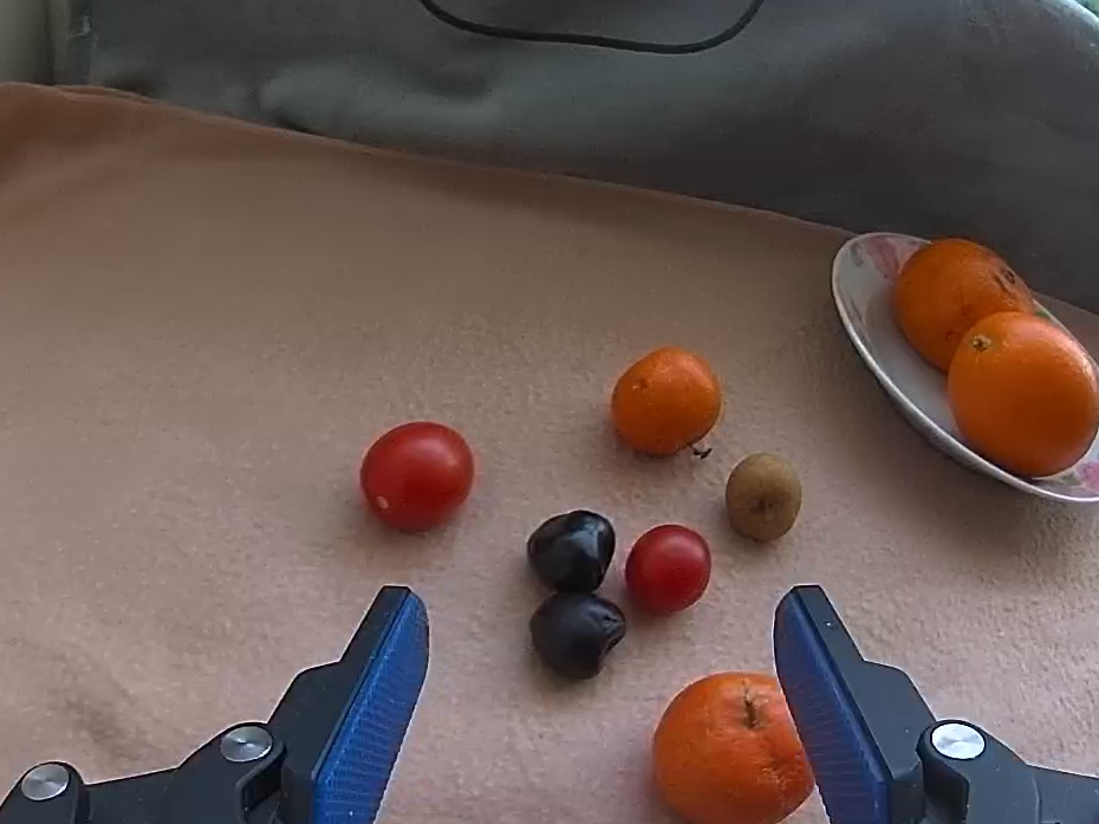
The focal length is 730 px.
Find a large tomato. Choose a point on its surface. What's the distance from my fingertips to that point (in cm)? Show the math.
Where the fingertips would meet: pixel (601, 600), depth ≈ 13.1 cm
Large tomato: pixel (417, 473), depth ≈ 19.5 cm
Forward = object depth − fingertip depth = 19.5 − 13.1 = 6.4 cm
Right of the fingertips ≈ -5.1 cm
Down from the fingertips ≈ -1.8 cm
Total distance = √(forward² + right² + down²) = √(6.4² + (-5.1)² + (-1.8)²) = 8.4 cm
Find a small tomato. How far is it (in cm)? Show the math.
Pixel: (667, 569)
Edges: (668, 524), (668, 615)
Size in the image = 615 − 524 = 91 px
True size ≈ 2.6 cm
Distance = focal length × true size / size in the image = 730 × 2.6 / 91 = 20.9 cm
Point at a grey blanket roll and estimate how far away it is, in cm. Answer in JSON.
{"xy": [616, 18], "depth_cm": 28.5}
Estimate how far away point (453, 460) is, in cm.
20.1
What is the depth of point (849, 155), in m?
0.33
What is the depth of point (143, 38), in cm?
27.1
